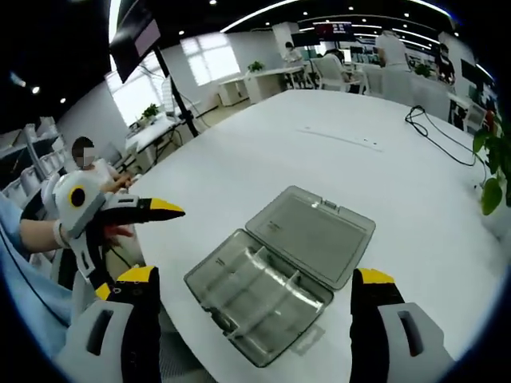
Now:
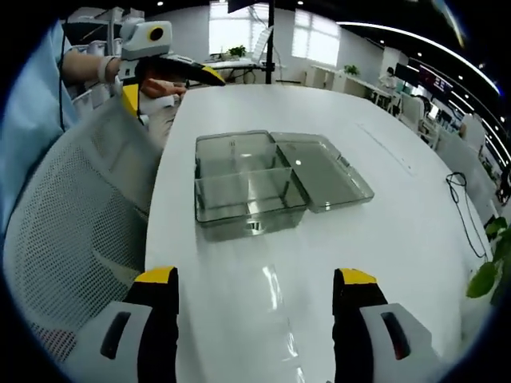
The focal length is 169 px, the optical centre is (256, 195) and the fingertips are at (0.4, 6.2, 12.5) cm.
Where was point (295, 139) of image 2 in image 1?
[269, 212]
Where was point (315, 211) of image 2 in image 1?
[340, 288]
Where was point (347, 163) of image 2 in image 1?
[333, 205]
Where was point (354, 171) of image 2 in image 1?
[344, 210]
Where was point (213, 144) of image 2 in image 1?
[205, 275]
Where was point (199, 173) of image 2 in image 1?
[224, 323]
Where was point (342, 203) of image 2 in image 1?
[354, 252]
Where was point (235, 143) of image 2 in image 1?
[222, 259]
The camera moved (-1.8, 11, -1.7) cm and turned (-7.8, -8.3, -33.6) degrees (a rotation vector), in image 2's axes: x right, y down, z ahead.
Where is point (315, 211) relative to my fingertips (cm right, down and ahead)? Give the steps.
Match in image 1: (340, 288)
Lens distortion: too large to triangulate
Estimated depth: about 17.6 cm
Right of the camera: about 6.5 cm
Down from the camera: about 1.8 cm
From the fingertips = (right, down, depth) - fingertips = (6.5, 1.8, 17.6) - (0.4, 6.2, 12.5) = (6.1, -4.4, 5.1) cm
Is that point where the fingertips would close? no
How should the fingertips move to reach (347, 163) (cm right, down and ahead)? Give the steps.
Match in image 1: (333, 205)
Lens distortion: too large to triangulate
Estimated depth: about 24.6 cm
Right of the camera: about 15.1 cm
Down from the camera: about -5.3 cm
From the fingertips = (right, down, depth) - fingertips = (15.1, -5.3, 24.6) - (0.4, 6.2, 12.5) = (14.7, -11.5, 12.1) cm
Is that point where the fingertips would close? no
